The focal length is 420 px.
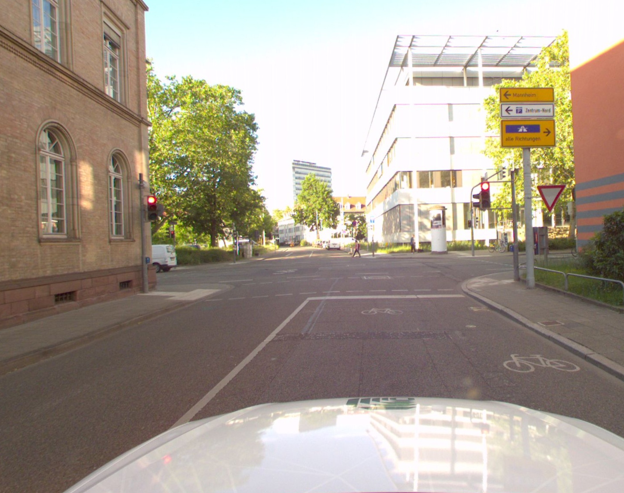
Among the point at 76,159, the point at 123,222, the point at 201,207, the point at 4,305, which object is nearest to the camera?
the point at 4,305

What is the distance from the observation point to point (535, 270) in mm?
12556

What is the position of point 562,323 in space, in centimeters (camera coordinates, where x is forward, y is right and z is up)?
(659, 430, -131)

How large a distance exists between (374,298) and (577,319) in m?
5.22

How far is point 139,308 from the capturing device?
11.3 meters

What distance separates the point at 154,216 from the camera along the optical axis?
49.4 feet

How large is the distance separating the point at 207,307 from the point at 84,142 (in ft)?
18.3

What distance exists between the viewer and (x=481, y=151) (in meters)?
38.0

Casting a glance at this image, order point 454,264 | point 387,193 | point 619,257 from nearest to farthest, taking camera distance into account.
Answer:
point 619,257, point 454,264, point 387,193

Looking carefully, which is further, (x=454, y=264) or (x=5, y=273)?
(x=454, y=264)

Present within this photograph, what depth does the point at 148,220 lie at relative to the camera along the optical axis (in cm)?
1503

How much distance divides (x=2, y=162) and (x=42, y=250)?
207cm

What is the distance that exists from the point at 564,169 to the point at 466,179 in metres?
14.0

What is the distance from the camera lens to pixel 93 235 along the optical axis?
12.7 metres

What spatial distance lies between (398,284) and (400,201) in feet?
110

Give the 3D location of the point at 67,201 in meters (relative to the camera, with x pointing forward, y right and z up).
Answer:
(11.81, -6.10, 1.16)

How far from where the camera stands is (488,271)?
17.1 metres

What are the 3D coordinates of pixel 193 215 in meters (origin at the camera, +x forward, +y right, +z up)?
(46.38, -11.91, 3.22)

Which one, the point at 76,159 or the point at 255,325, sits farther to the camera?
the point at 76,159

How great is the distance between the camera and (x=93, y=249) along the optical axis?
41.5ft

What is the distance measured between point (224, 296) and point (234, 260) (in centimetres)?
2463

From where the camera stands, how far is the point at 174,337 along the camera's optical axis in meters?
7.95

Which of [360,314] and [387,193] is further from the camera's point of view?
[387,193]
